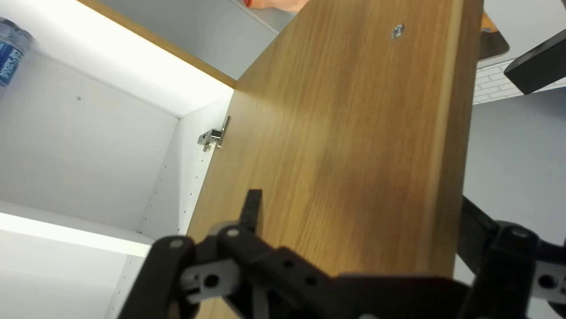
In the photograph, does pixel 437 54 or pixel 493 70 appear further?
pixel 493 70

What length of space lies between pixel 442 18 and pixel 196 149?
0.546 metres

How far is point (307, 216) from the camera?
212 millimetres

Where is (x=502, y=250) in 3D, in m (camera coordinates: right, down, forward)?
(0.066, 0.027, 0.098)

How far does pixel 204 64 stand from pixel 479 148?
1.182 m

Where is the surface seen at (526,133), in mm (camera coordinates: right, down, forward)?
(908, -99, 1215)

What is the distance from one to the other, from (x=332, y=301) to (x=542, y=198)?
135.0 centimetres

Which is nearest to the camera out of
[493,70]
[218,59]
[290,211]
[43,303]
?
[290,211]

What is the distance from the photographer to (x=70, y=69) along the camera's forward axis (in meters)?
0.712

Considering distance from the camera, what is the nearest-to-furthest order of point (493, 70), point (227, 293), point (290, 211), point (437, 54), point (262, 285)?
point (262, 285) → point (227, 293) → point (437, 54) → point (290, 211) → point (493, 70)

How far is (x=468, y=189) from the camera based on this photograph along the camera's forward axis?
4.160ft

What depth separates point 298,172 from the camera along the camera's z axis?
9.64 inches

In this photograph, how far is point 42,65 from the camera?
0.682 m

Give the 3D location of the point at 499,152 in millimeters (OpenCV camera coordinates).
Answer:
(827, -29, 1248)

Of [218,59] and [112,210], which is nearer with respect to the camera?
[112,210]

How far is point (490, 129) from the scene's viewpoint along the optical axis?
1.303 m

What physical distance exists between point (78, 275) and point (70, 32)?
494mm

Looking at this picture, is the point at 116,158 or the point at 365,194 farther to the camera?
the point at 116,158

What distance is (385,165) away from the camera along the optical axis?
16.2 cm

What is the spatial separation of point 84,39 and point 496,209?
1.333 meters

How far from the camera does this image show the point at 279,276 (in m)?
0.087

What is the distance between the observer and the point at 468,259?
0.132m

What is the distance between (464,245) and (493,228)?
15 millimetres
